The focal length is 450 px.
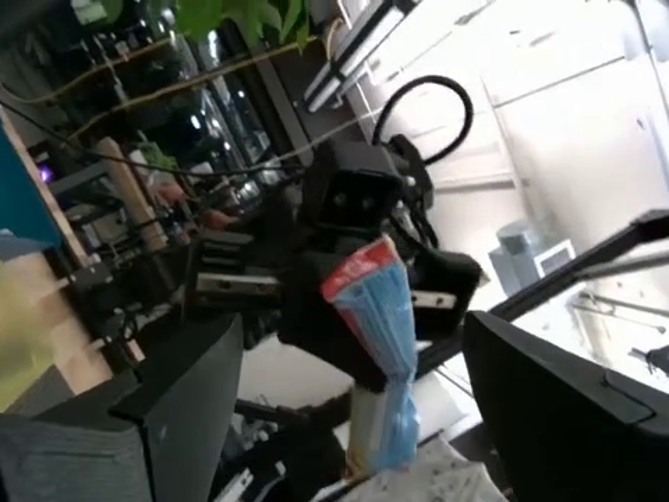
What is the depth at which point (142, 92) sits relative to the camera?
12.774ft

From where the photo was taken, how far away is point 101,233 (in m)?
3.16

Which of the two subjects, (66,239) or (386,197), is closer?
(386,197)

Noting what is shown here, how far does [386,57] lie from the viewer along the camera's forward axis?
4.12 metres

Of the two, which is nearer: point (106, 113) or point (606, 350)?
point (606, 350)

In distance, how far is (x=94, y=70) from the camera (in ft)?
12.58

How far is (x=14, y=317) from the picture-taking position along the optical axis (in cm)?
40.1

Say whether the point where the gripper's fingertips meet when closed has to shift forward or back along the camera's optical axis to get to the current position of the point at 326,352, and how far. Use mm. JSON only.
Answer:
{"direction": "forward", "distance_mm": 130}

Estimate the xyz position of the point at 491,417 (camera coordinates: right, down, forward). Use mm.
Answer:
(32, 34, 93)

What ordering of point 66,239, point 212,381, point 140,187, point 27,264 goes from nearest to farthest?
point 212,381 → point 27,264 → point 66,239 → point 140,187

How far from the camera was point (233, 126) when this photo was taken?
4.09 m

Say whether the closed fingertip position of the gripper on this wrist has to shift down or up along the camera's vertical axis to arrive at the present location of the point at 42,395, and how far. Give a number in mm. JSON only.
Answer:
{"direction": "down", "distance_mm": 138}

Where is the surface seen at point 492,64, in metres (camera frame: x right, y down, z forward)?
(1.048, -1.236, 3.047)

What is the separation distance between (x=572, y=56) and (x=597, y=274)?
206.3 cm

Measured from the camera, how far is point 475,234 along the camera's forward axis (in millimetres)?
3985

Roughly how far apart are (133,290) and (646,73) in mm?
2118

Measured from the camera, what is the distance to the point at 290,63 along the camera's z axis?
4437 millimetres

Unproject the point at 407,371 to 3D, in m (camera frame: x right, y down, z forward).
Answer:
(0.032, 0.054, 0.203)

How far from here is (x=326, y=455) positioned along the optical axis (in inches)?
100.36

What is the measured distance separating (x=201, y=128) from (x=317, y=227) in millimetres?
4038

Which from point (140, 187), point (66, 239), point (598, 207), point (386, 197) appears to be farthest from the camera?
point (598, 207)

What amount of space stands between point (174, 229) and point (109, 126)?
7.600 feet

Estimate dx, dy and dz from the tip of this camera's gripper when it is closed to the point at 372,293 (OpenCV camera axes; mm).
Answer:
(11, -2, 81)

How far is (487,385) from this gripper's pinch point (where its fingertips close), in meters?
0.03

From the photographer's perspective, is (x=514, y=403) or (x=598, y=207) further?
(x=598, y=207)

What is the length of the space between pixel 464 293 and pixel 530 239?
299.4cm

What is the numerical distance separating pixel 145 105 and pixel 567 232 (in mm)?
3497
